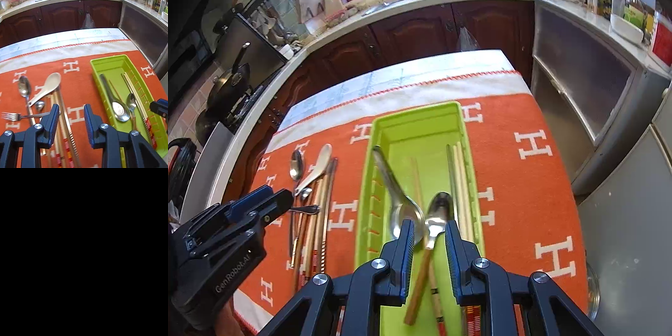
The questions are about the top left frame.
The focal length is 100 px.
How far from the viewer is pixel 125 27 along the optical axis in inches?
32.04

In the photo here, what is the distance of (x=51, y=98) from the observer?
0.25 m

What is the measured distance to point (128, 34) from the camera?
0.81m

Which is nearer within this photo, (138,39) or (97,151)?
(97,151)

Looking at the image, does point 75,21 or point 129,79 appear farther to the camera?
point 75,21

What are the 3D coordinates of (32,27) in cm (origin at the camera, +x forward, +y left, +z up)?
(72.3, 44.8, 49.7)

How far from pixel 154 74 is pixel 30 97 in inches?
16.11

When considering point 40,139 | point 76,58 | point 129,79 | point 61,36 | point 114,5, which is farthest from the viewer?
point 114,5

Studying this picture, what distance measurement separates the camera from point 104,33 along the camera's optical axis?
43.9cm

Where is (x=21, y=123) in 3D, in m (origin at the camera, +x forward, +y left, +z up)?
(0.212, 0.156, -0.105)

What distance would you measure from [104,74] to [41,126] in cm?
25.4

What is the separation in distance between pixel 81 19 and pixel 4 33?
0.71 metres

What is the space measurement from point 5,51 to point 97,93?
468 mm

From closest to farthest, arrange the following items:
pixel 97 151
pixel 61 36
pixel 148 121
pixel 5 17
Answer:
pixel 97 151, pixel 148 121, pixel 61 36, pixel 5 17

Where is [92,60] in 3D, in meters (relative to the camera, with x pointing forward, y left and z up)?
(0.267, -0.023, 0.061)

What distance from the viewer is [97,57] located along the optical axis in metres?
0.34

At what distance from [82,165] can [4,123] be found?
22.8 cm

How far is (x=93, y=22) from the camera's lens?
85.5cm

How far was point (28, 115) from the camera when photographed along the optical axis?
22.2 cm

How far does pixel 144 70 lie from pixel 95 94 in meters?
0.20

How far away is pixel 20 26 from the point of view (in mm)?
668

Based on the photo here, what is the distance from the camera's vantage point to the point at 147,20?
1.727 feet
